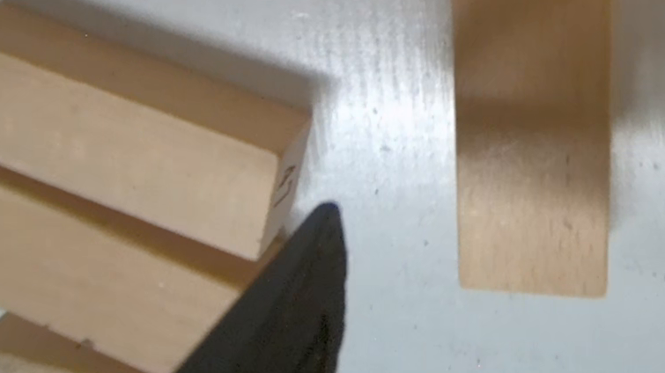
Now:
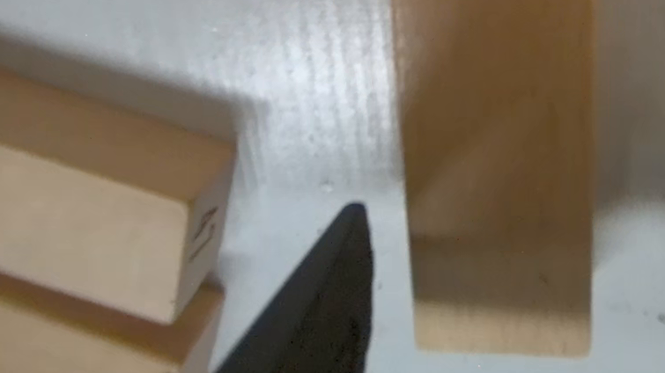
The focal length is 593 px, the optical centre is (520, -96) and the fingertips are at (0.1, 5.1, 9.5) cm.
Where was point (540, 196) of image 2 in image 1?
[566, 158]
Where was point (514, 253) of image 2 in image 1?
[544, 203]
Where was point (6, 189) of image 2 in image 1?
[133, 140]
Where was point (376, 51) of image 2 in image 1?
[433, 34]
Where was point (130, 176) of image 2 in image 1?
[233, 131]
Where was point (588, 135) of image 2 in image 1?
[607, 112]
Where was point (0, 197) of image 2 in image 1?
[127, 146]
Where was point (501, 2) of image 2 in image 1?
out of view
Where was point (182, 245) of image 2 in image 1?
[271, 190]
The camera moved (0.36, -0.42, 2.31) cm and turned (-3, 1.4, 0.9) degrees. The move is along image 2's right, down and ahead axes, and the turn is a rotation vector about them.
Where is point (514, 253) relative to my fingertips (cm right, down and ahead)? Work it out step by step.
Same point in image 1: (544, 203)
Lens distortion: small
With the camera's turn undone = (544, 203) rotated by (3, -1.4, -0.9) degrees = (533, 165)
Disparity in y = 165 - 253 = -88 px
Pixels from centre = 165 - (-96) = 261 px
Depth = (focal length * move down - pixels from centre * move ahead) / disparity = (593 * (-0.42) - 261 * 2.31) / (-88) = (-249.06 - 602.91) / (-88) = -851.97 / (-88) = 9.7 cm
Right of the camera ~ -0.1 cm
Down from the camera ~ 5.3 cm
Offset = (right, down, depth) - fingertips = (-0.1, 5.3, 9.7) - (0.1, 5.1, 9.5) = (-0.2, 0.2, 0.2) cm
Would closing now pinch that exact spot? yes
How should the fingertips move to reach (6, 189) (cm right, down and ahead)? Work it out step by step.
Same point in image 1: (133, 140)
Lens distortion: small
With the camera's turn undone = (133, 140) rotated by (3, -1.4, -0.9) degrees = (123, 114)
Disparity in x = 123 - 6 = 117 px
Pixels from centre = 123 - 520 = -397 px
Depth = (focal length * move right - pixels from centre * move ahead) / disparity = (593 * 0.36 - (-397) * 2.31) / 117 = (213.48 - (-917.07)) / 117 = 1130.55 / 117 = 9.7 cm
Right of the camera ~ -8.4 cm
Down from the camera ~ 4.4 cm
Offset = (right, down, depth) - fingertips = (-8.4, 4.4, 9.7) - (0.1, 5.1, 9.5) = (-8.5, -0.7, 0.2) cm
Would closing now pinch that exact spot? no
